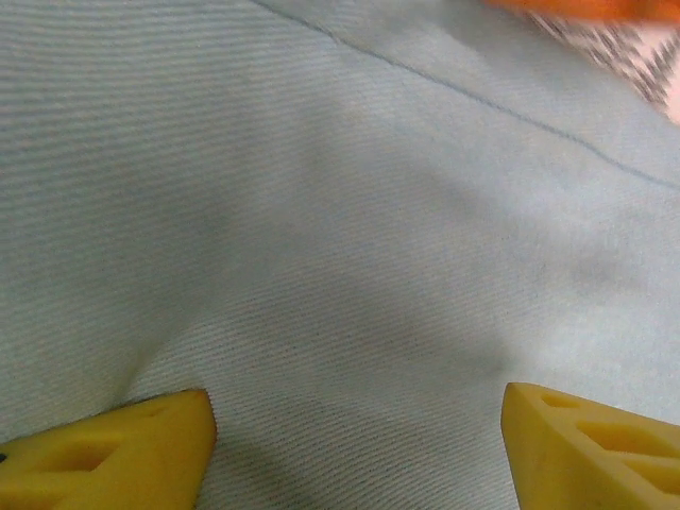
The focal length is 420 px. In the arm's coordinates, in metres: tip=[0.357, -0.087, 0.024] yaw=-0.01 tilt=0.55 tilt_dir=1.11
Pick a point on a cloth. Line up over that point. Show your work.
Cloth: pixel (340, 214)
Where the gripper would land: (346, 400)
Error right in the image: about -0.001 m
Error up in the image: about 0.044 m
Image right, in the arm's axes = (cos(yaw), sin(yaw)) = (cos(-0.01), sin(-0.01)) = (1.000, -0.010)
Image up, in the arm's axes = (-sin(yaw), cos(yaw)) = (0.010, 1.000)
Move = error right * image right + error up * image up = -0.001 * (1.000, -0.010) + 0.044 * (0.010, 1.000) = (-0.001, 0.044) m
Goal = tip + move = (0.357, -0.087) + (-0.001, 0.044) = (0.356, -0.043) m
Length of the move = sqrt((-0.001)^2 + 0.044^2) = 0.044 m
Lined up already (within 0.02 m)? 0.044 >= 0.02, so no
